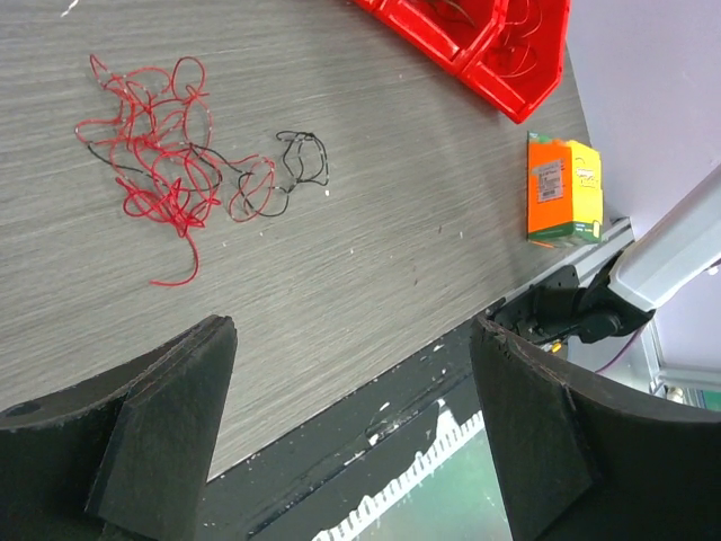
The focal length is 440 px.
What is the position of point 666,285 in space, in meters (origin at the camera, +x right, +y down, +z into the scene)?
(0.301, 0.013, 0.432)

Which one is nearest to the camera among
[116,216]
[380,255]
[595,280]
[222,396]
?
[222,396]

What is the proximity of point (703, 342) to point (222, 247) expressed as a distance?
0.804 m

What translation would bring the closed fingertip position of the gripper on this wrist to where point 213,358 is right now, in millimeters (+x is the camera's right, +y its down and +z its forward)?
(-39, 6, -24)

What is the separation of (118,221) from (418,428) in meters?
0.348

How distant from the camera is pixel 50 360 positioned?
29.8cm

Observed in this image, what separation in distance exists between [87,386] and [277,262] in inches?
12.26

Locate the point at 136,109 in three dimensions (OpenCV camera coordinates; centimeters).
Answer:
(-17.3, -12.6, 33.8)

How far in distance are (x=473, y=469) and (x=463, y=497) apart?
33 millimetres

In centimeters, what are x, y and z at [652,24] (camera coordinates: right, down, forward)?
(42.8, -36.5, 64.2)

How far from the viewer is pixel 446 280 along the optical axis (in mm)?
513

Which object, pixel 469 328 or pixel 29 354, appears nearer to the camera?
pixel 29 354

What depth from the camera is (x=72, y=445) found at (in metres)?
0.063

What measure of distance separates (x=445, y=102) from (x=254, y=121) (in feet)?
0.820

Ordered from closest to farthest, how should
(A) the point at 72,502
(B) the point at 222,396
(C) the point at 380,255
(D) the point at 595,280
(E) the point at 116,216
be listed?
(A) the point at 72,502 < (B) the point at 222,396 < (E) the point at 116,216 < (C) the point at 380,255 < (D) the point at 595,280

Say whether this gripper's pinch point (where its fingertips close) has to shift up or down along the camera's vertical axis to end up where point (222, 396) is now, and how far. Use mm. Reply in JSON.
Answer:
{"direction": "down", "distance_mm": 19}

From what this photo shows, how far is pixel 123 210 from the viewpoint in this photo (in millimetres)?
324

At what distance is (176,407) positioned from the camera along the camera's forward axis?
0.100 metres

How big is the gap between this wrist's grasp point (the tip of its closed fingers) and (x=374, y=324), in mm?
304

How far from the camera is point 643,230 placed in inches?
29.98

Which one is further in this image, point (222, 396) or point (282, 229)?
point (282, 229)

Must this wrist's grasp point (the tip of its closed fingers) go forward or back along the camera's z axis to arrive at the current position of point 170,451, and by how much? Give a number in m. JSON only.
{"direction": "back", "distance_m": 0.052}

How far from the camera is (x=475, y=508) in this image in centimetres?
51.4

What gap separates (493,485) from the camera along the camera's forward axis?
533mm

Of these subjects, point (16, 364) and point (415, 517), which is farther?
point (415, 517)

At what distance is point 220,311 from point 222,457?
0.388 feet

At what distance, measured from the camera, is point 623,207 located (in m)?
0.771
